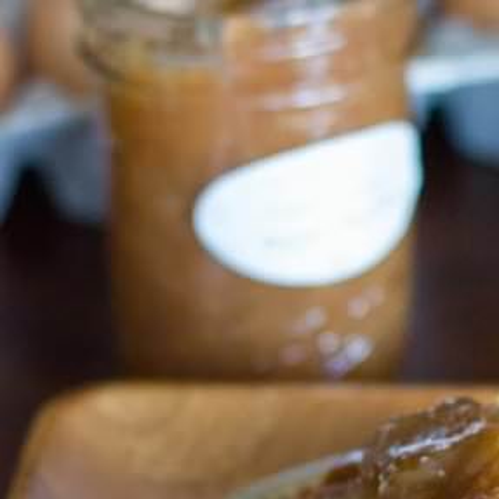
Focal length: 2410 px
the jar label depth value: 58.8 centimetres
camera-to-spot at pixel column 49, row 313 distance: 69.8 centimetres
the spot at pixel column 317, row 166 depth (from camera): 58.1 centimetres
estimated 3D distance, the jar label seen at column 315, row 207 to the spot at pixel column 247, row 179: 2.1 centimetres
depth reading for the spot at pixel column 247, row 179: 57.6 centimetres
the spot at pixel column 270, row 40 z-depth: 56.1 centimetres
